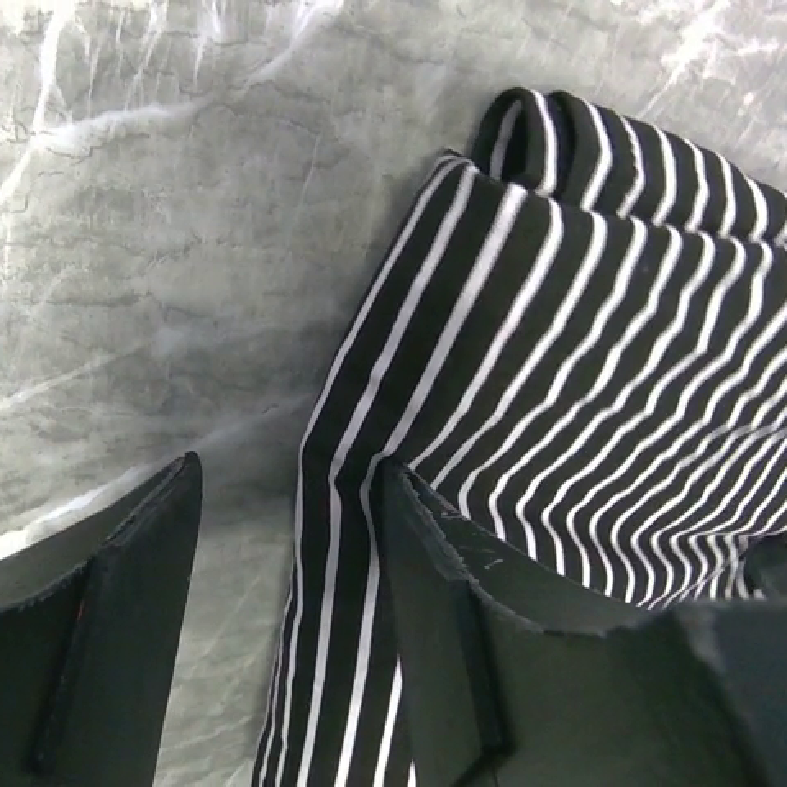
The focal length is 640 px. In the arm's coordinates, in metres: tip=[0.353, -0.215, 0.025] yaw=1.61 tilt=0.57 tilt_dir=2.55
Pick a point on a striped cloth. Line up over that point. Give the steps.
Striped cloth: at (592, 343)
Spot straight below the gripper: (276, 451)
Offset right in the image ≈ 0.069 m
Offset up in the image ≈ 0.028 m
Image right, in the arm's axes = (cos(yaw), sin(yaw)) = (cos(1.61), sin(1.61)) = (-0.039, 0.999)
Image up, in the arm's axes = (-sin(yaw), cos(yaw)) = (-0.999, -0.039)
Move = offset right × image right + offset up × image up = 0.069 × (-0.039, 0.999) + 0.028 × (-0.999, -0.039) = (-0.031, 0.068) m
Target = tip + move = (0.353, -0.215) + (-0.031, 0.068) = (0.322, -0.147) m
Distance to move = √((-0.031)² + 0.068²) = 0.075 m
Already lined up (within 0.02 m)? 0.075 ≥ 0.02, so no
